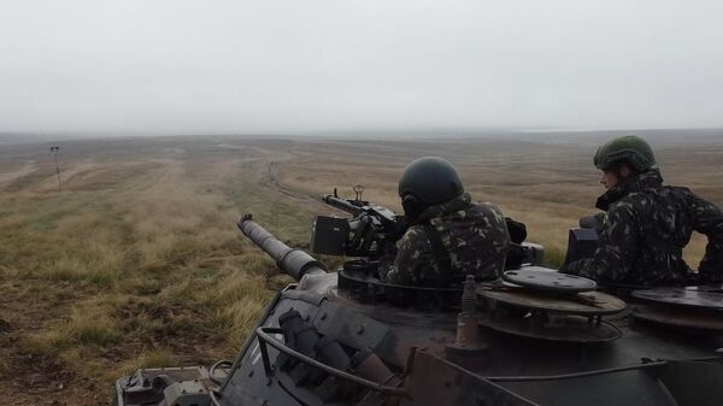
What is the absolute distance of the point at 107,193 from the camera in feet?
116

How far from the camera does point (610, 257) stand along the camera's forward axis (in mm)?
4508

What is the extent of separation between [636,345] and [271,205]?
2681cm

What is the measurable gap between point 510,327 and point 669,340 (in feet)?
2.97

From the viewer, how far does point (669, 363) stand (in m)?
3.31

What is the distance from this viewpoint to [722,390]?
3.11 metres

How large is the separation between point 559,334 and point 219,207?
1053 inches

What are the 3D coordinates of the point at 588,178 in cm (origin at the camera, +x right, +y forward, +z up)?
(1817, 5816, 193)

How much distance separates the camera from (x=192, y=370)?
246 inches

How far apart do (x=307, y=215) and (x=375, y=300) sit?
74.1ft

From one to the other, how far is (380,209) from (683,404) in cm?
341

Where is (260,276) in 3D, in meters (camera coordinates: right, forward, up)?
(-2.14, 15.43, -1.56)

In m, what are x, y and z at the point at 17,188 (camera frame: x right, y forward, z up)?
(-20.81, 43.97, 0.87)

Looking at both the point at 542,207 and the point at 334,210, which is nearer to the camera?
the point at 334,210

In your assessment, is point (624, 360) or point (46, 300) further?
point (46, 300)

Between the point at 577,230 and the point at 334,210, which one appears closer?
the point at 577,230

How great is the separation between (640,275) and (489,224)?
1.01 m

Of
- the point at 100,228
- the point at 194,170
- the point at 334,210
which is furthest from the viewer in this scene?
the point at 194,170

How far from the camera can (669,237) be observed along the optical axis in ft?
15.3

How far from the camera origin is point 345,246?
5773 mm

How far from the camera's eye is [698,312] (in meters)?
3.61

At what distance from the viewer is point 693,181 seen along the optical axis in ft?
171

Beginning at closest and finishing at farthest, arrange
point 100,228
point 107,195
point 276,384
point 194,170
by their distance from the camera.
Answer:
1. point 276,384
2. point 100,228
3. point 107,195
4. point 194,170
